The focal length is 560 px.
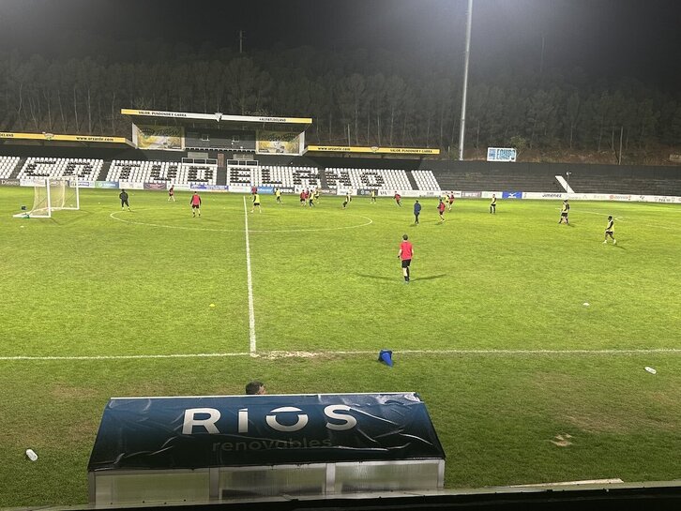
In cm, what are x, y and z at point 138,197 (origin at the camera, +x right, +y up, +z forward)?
(-1944, 559, 5425)

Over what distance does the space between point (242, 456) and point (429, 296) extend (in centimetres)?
1348

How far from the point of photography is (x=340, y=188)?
70.9m

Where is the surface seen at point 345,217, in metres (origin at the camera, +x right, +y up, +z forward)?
(0.37, 2.66, 40.06)

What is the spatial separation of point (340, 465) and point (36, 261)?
19597mm

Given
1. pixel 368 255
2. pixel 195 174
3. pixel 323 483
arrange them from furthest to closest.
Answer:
pixel 195 174 > pixel 368 255 > pixel 323 483

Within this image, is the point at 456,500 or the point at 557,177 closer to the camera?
the point at 456,500

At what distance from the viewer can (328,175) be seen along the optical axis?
76.4 m

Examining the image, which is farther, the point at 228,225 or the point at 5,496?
the point at 228,225

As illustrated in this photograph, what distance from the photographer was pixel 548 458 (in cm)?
739

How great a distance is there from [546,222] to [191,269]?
1178 inches

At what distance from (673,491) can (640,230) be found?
3949 centimetres

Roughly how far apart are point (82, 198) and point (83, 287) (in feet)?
124

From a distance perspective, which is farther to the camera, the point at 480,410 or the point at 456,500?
the point at 480,410

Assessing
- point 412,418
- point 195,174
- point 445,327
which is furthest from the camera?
point 195,174

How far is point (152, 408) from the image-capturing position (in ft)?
13.9

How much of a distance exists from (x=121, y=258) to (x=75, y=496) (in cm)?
1590

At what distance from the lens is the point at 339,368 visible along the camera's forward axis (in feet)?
34.7

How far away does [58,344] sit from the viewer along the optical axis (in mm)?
11391

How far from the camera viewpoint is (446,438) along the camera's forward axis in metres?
7.79

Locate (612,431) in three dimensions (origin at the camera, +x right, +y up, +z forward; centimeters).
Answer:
(398, -259, 827)

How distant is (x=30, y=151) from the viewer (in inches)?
2832

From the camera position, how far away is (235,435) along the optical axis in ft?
12.4
